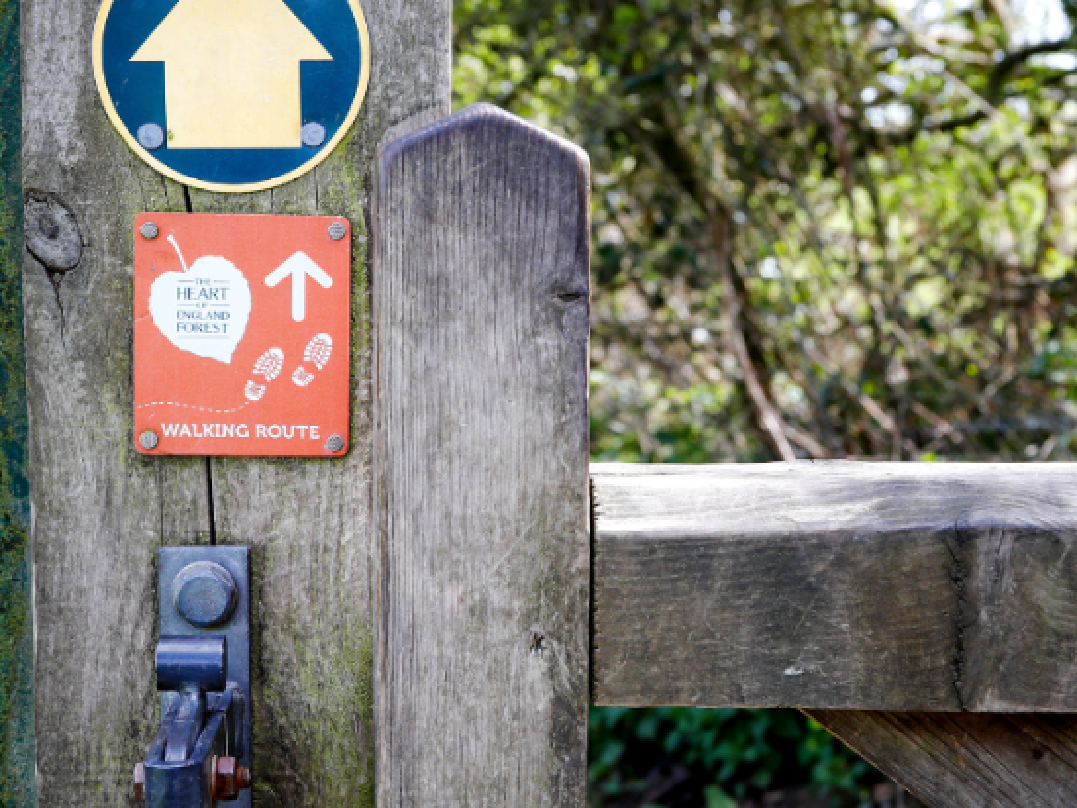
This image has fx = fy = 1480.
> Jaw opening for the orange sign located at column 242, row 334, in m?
0.080 meters
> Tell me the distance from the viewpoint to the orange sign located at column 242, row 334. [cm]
55.3 centimeters
